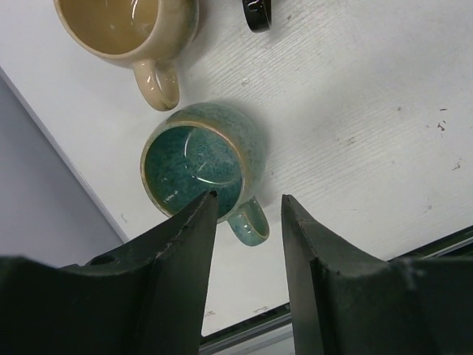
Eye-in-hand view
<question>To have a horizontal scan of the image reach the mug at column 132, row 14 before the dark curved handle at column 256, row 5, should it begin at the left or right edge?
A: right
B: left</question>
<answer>B</answer>
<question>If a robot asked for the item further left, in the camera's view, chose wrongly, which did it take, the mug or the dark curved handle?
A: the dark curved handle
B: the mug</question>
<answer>A</answer>
